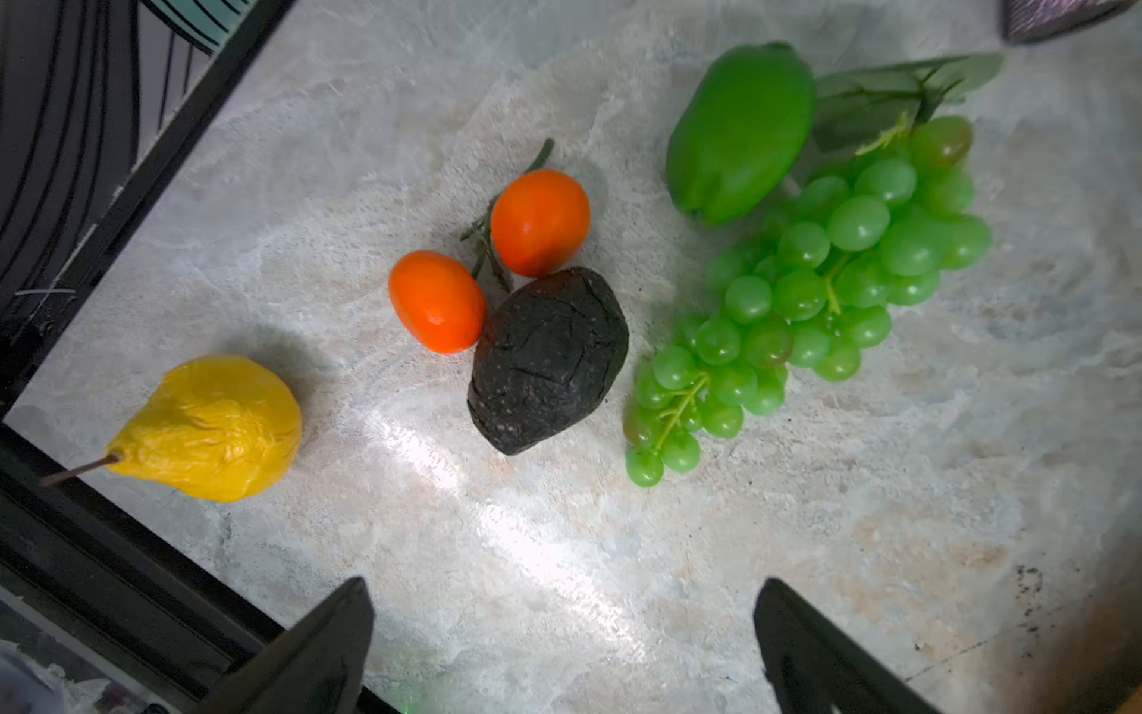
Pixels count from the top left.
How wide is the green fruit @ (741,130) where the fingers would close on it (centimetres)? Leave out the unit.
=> 4.5
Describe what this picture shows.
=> A wrinkled yellow pear, two orange-red tomato-like fruits on a stem, a dark wrinkled avocado-like item, a smooth green fruit or vegetable and a bunch of green grapes lie on a mottled grey surface, with two dark gripper fingers at the bottom edge.
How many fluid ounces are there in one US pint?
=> There are 16 US fluid ounces in one US pint.
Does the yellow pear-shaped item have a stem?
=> Yes, a thin brown stem sticks out of its narrow end.
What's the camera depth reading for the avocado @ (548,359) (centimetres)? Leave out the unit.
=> 14.6
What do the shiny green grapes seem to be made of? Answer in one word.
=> Plastic
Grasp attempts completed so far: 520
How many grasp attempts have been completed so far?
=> So far, 520 grasp attempts have been completed.
